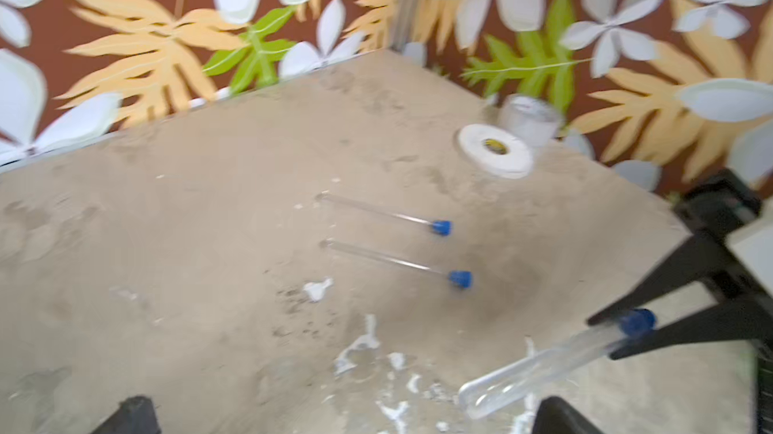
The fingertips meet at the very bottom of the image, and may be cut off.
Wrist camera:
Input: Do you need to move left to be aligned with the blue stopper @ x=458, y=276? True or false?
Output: False
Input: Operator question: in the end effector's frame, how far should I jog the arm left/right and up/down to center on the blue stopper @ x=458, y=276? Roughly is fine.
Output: Right: 0.12 meters, down: 0.17 meters
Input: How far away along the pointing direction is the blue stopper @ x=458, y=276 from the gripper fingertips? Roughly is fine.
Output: 0.28 meters
